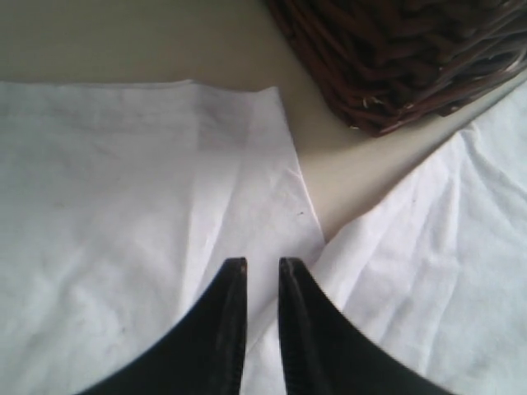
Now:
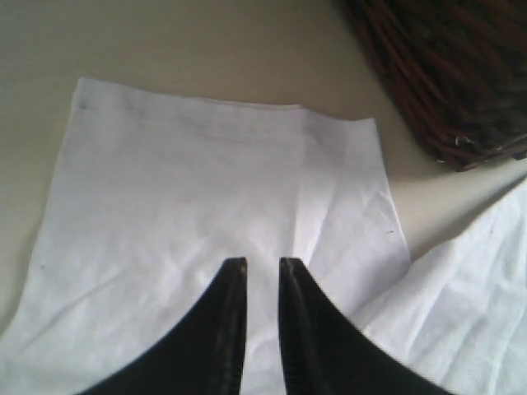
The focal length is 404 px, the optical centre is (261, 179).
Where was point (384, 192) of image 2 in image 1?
[294, 170]
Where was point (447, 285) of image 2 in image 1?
[366, 266]
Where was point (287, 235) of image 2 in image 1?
[182, 232]
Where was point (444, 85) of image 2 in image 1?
[340, 39]
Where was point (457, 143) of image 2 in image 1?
[366, 105]
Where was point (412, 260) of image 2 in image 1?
[326, 242]
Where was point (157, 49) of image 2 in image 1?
[24, 32]
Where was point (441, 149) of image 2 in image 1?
[352, 114]
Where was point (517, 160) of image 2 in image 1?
[444, 116]
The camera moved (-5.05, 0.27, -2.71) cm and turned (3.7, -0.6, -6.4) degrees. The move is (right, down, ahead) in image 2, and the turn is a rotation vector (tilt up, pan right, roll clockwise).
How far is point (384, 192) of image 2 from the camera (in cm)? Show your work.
Match in image 1: (294, 170)
Lens distortion: small
With the camera's turn undone = (294, 170) rotated by (-3.7, 0.6, 6.4) degrees = (298, 200)
Disparity in x = 298 - 384 = -86 px
Pixels from centre = 298 - 261 = 37 px
Depth = (focal length * move right - pixels from centre * move ahead) / disparity = (404 * (-5.05) - 37 * (-2.71)) / (-86) = (-2040.2 - (-100.27)) / (-86) = -1939.93 / (-86) = 22.6 cm
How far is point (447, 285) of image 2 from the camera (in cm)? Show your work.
Match in image 1: (366, 266)
Lens distortion: small
With the camera's turn undone = (366, 266) rotated by (-3.7, 0.6, 6.4) degrees = (360, 306)
Disparity in x = 360 - 447 = -87 px
Pixels from centre = 360 - 261 = 99 px
Depth = (focal length * move right - pixels from centre * move ahead) / disparity = (404 * (-5.05) - 99 * (-2.71)) / (-87) = (-2040.2 - (-268.29)) / (-87) = -1771.91 / (-87) = 20.4 cm
